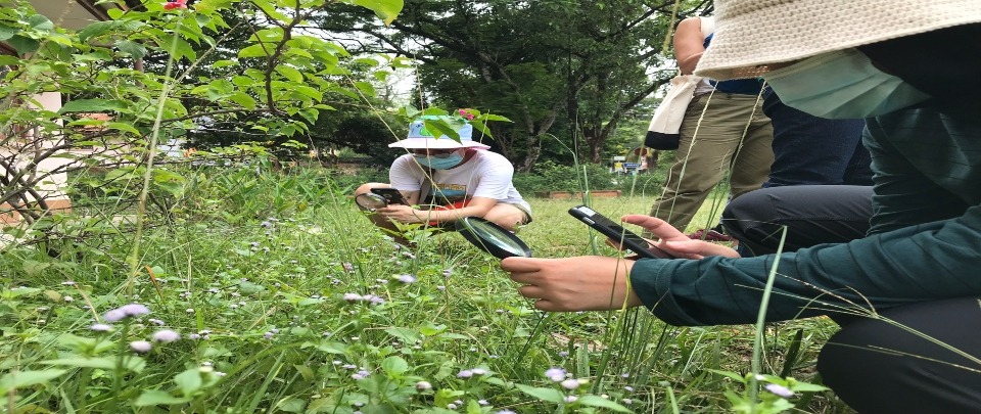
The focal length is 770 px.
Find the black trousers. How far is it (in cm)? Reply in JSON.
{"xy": [798, 217], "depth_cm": 115.9}
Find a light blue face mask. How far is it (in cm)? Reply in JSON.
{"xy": [841, 86], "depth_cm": 80.6}
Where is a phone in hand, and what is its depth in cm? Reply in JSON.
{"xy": [617, 232], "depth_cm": 94.1}
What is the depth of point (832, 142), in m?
1.427
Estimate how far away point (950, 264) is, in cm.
77.5
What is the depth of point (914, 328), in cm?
78.6
